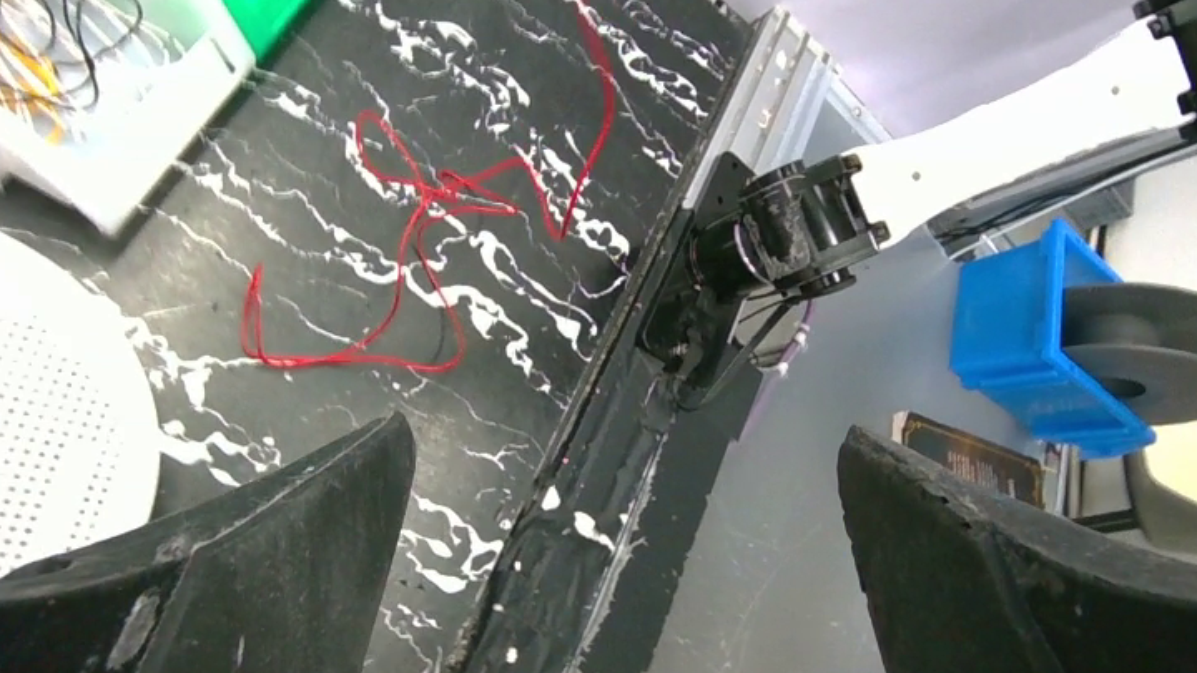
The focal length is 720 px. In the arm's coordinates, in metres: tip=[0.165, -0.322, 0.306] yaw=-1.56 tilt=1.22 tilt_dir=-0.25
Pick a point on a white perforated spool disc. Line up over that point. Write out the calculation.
White perforated spool disc: at (49, 422)
Spot straight below the gripper: (310, 491)
Offset right in the image ≈ -0.111 m
Offset up in the image ≈ 0.018 m
Image right, in the arm's axes = (cos(yaw), sin(yaw)) = (cos(-1.56), sin(-1.56)) = (0.011, -1.000)
Image up, in the arm's axes = (-sin(yaw), cos(yaw)) = (1.000, 0.011)
Move = offset right × image right + offset up × image up = -0.111 × (0.011, -1.000) + 0.018 × (1.000, 0.011) = (0.017, 0.111) m
Target = tip + move = (0.165, -0.322) + (0.017, 0.111) = (0.182, -0.211) m
Distance to move = √(0.017² + 0.111²) = 0.112 m
Lined up to begin with (within 0.02 m)? 0.112 ≥ 0.02, so no
